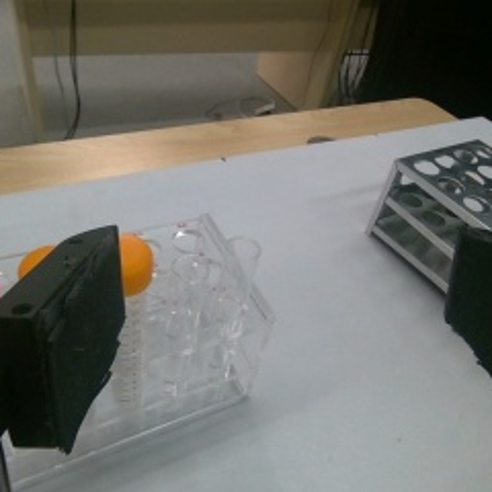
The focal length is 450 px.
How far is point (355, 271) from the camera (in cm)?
34.1
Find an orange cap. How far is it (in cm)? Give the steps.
Location: (136, 251)
Endpoints: (135, 237), (139, 292)
Size in the image = sqrt((139 - 135)**2 + (292 - 237)**2) = 55 px
Real size ~ 1.9 cm
Depth = focal length * real size / size in the image = 450 * 1.9 / 55 = 15.5 cm
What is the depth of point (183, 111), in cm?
189.4
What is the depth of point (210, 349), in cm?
21.0
